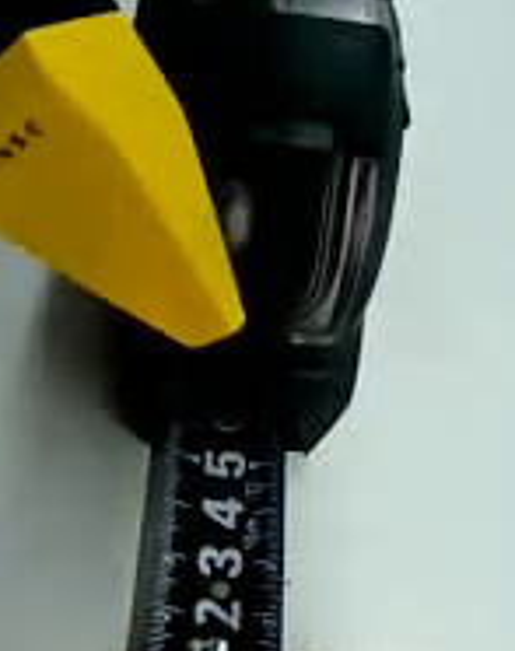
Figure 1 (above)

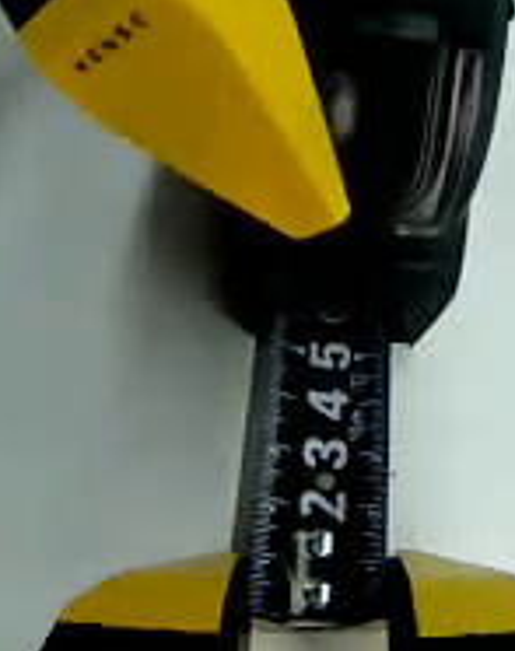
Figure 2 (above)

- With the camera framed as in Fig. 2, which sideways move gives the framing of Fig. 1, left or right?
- right
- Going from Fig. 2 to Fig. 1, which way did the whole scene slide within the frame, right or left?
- left
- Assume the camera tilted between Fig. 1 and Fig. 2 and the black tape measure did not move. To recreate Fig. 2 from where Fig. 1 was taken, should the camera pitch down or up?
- down
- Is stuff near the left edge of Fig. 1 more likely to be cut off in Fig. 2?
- no
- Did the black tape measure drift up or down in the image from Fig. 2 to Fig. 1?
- down
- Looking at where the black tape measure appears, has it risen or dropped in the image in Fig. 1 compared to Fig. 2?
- dropped
